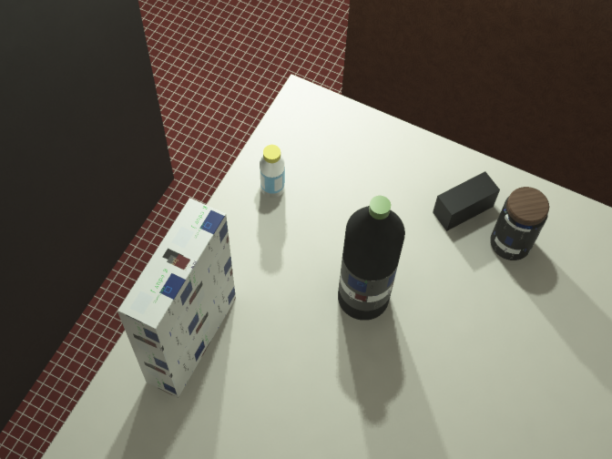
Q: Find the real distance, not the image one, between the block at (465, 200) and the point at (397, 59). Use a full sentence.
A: The segment joining the block at (465, 200) and the point at (397, 59) has a length of 0.60 m.
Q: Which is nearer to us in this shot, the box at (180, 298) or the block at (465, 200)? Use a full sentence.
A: Between the box at (180, 298) and the block at (465, 200), the one more in the foreground is the box.
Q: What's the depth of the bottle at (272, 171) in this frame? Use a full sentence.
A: Along the camera's viewing axis, the bottle at (272, 171) is 1.56 m out.
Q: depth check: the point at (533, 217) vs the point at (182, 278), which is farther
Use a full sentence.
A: Depth comparison of the point at (533, 217) and the point at (182, 278): the farther is the point at (533, 217).
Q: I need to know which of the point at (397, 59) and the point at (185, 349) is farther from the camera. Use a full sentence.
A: Comparing the point at (397, 59) with the point at (185, 349), the object at greater depth is the point at (397, 59).
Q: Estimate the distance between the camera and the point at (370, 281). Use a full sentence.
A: The point at (370, 281) sits 1.39 m from the camera.
